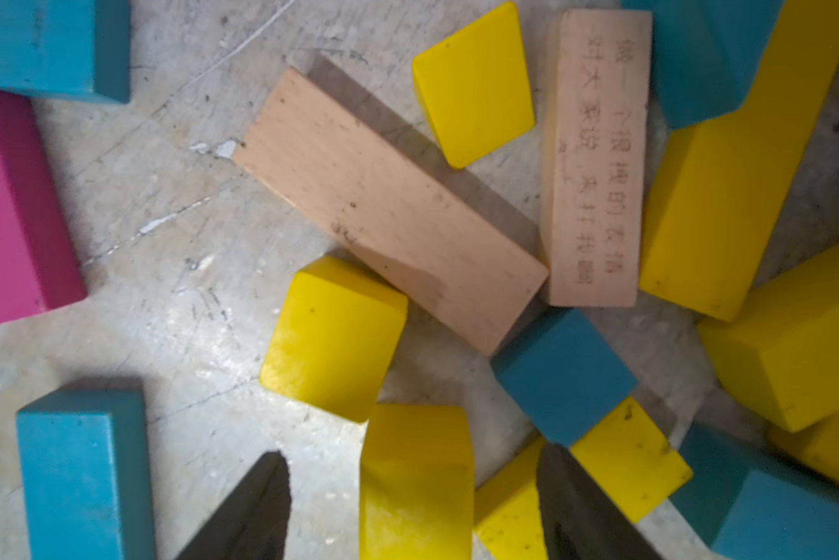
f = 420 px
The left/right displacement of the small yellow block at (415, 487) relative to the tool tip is 0.1 cm to the right.
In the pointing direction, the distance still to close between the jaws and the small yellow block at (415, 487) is 0.8 cm.
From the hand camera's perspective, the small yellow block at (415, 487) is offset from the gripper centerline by 1.2 cm down.
